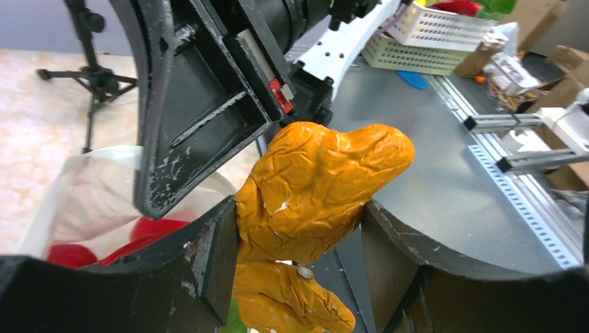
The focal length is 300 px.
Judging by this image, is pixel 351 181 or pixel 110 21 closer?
pixel 351 181

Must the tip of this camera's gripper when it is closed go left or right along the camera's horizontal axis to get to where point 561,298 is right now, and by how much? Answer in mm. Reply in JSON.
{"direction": "right", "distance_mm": 33}

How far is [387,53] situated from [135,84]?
556 mm

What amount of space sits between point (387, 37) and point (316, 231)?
67.7cm

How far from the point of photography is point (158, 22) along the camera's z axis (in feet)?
0.455

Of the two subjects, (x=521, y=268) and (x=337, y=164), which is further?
(x=521, y=268)

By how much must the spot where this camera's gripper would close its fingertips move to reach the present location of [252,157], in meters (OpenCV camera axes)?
(-0.076, -0.034, 0.336)

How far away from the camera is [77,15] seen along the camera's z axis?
34.6cm

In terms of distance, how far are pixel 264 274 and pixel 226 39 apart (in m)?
0.118

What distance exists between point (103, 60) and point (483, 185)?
0.757 m

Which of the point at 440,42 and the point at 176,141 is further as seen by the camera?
the point at 440,42

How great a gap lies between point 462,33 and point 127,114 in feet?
2.409

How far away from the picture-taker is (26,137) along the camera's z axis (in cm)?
40.0

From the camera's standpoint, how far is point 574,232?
586mm

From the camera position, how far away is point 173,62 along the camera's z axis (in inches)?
5.78

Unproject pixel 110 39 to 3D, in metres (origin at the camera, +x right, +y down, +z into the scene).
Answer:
(-0.357, -0.240, 0.562)

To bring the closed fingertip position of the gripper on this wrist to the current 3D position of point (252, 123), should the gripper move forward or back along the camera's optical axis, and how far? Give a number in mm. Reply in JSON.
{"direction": "forward", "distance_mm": 25}

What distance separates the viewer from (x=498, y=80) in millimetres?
2839

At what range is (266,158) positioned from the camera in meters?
0.129

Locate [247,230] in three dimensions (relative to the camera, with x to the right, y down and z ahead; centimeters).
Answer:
(-2.3, 2.8, 13.2)

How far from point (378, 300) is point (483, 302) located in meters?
0.065

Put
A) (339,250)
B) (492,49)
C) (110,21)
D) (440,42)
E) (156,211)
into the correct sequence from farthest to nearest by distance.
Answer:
(492,49) > (440,42) > (110,21) > (339,250) > (156,211)

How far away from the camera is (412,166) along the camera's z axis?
1.884ft

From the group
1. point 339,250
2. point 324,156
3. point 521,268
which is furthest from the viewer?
point 521,268

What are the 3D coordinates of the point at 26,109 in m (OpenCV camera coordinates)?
(-0.392, -0.082, 0.425)

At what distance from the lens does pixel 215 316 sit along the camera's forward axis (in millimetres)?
100

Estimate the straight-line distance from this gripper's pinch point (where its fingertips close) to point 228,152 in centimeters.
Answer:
4.9
